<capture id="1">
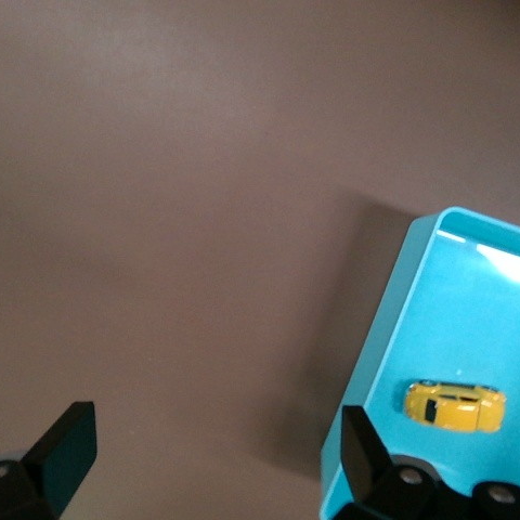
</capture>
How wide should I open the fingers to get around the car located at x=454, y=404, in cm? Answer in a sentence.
Edge to edge, the car located at x=454, y=404 spans 4.8 centimetres.
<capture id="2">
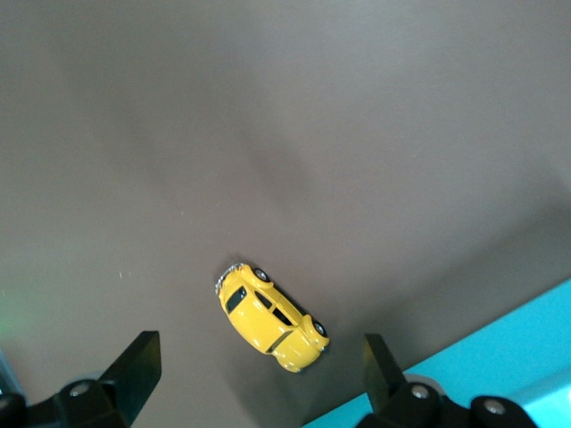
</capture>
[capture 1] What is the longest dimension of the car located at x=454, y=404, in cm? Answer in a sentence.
At its longest, the car located at x=454, y=404 measures roughly 10.4 centimetres.
